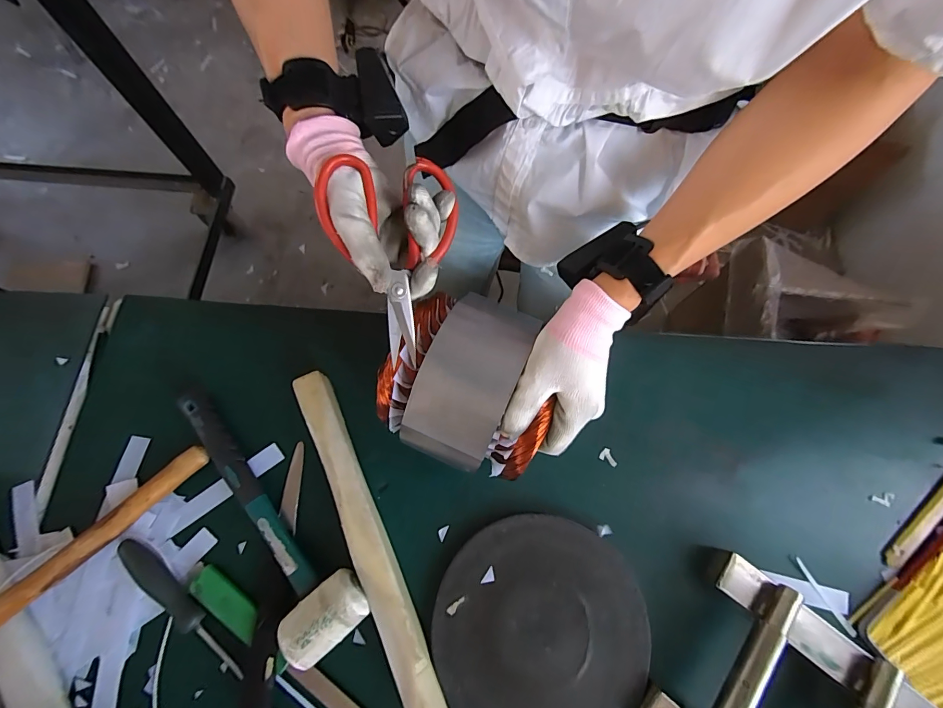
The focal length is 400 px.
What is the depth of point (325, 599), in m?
0.36
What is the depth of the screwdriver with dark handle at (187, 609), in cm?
36.2
